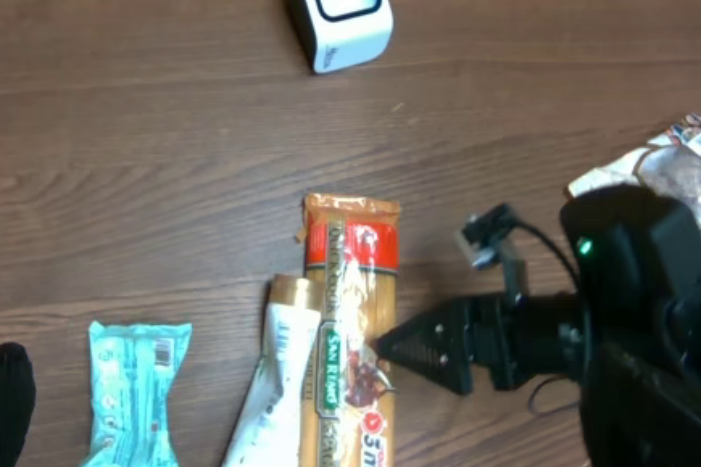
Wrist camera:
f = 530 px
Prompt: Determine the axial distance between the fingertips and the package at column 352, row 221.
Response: 14.6 inches

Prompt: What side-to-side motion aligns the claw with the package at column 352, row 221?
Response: right 2.0 inches

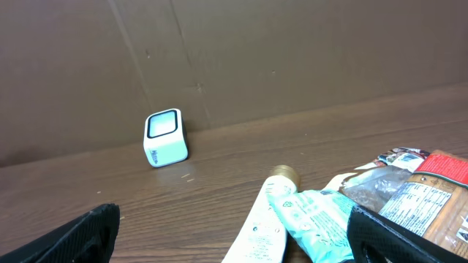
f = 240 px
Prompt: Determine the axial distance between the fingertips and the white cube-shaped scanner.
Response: 15.2 inches

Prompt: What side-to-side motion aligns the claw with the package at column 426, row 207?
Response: right 7.5 inches

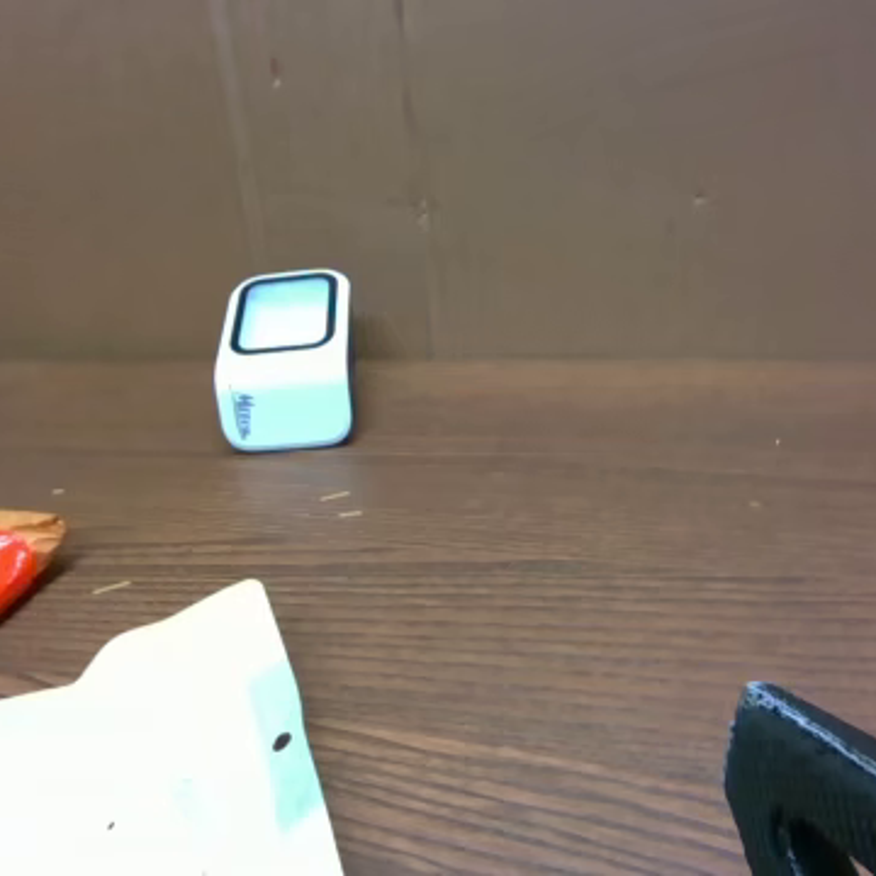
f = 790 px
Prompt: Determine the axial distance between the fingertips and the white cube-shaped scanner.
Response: 16.3 inches

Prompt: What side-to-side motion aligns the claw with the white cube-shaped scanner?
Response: left 1.7 inches

